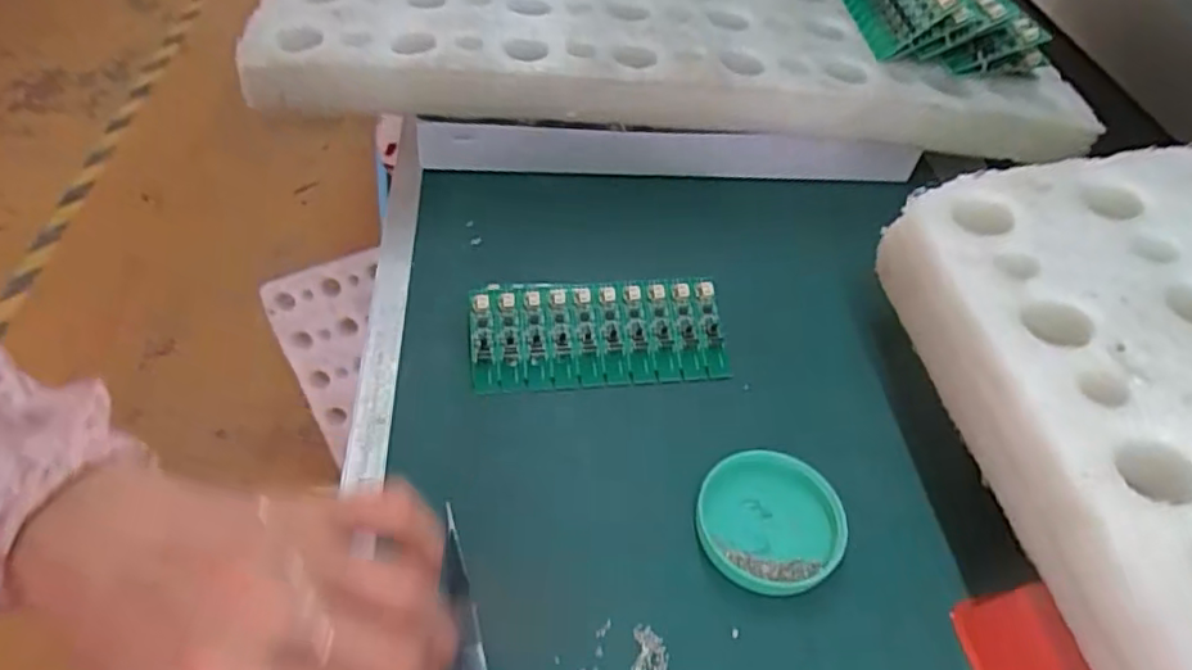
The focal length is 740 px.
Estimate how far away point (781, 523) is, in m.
0.334
